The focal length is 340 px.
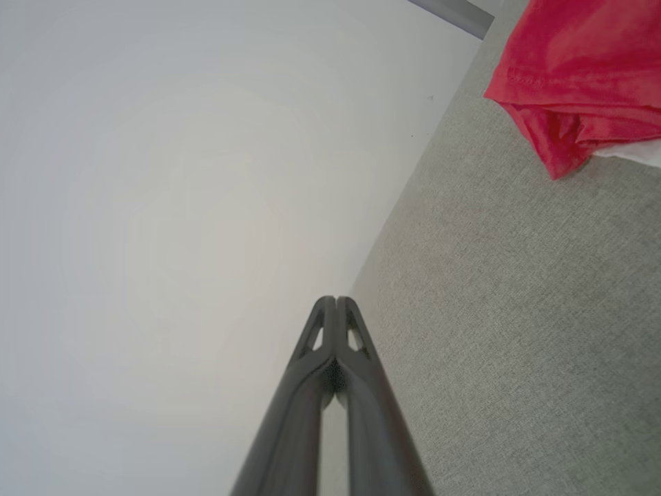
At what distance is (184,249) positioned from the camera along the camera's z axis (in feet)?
1.978

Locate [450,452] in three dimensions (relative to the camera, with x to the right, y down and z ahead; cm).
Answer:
(7.4, 12.5, 20.6)

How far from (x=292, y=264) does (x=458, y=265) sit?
39.6 centimetres

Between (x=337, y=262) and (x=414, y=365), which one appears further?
(x=337, y=262)

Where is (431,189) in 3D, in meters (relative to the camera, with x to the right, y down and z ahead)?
(0.097, -0.056, 0.326)

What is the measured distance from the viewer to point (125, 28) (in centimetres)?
46.0

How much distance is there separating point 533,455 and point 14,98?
28.36 inches

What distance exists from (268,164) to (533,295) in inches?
18.35

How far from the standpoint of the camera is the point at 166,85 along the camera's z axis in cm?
49.9

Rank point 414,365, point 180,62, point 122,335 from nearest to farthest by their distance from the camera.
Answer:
point 414,365, point 180,62, point 122,335

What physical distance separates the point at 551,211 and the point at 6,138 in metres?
0.709

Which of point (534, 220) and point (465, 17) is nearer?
point (534, 220)

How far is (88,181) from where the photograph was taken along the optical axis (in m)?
0.548

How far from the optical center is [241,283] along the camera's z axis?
602mm

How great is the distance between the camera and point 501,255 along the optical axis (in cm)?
21.0

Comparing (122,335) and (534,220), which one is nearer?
(534,220)

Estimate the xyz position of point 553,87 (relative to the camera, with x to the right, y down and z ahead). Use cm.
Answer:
(11.4, -8.2, 17.0)

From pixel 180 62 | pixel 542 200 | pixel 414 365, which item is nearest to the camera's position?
pixel 542 200

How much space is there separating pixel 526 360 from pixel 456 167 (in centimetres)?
17.3

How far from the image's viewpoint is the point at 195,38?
47.6 centimetres

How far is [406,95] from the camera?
550mm

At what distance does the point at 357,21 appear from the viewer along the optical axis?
1.625 feet

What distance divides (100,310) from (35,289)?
0.387 ft
